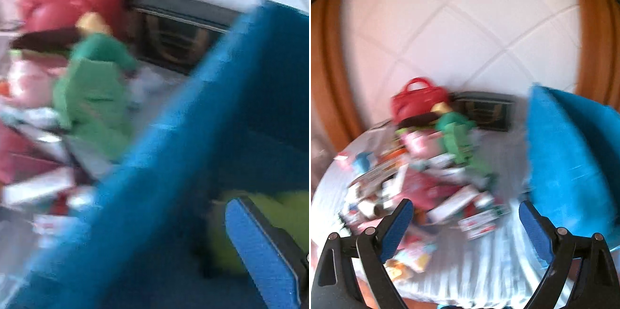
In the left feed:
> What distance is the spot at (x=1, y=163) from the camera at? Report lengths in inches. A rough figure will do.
about 18 in
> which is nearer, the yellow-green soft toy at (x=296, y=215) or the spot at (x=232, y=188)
the yellow-green soft toy at (x=296, y=215)
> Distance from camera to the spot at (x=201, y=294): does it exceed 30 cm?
yep
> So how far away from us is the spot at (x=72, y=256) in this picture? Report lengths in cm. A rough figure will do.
about 17 cm
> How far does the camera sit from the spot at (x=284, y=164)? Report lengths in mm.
about 561 mm
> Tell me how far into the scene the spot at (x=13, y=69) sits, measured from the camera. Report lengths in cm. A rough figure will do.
about 52 cm
